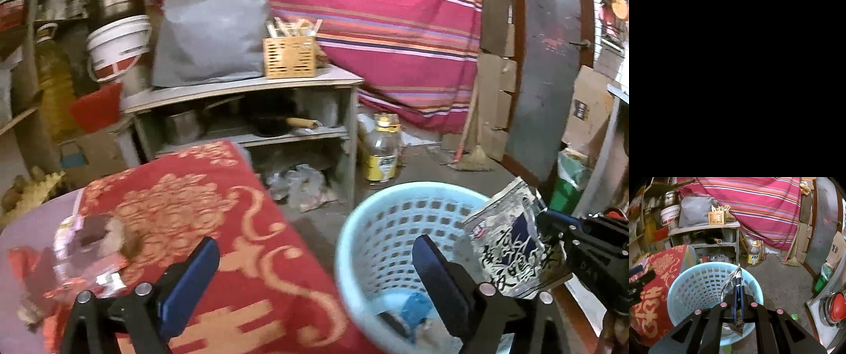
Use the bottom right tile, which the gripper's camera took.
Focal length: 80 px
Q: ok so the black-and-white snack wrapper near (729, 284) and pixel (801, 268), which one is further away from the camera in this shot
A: Pixel (801, 268)
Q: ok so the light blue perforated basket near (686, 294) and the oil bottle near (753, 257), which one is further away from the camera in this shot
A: The oil bottle
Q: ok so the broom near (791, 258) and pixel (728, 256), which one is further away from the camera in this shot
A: The broom near (791, 258)
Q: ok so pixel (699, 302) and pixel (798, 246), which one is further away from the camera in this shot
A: Pixel (798, 246)
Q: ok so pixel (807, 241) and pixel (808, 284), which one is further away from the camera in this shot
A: Pixel (807, 241)
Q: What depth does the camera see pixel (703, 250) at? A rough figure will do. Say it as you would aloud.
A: One hundred one centimetres
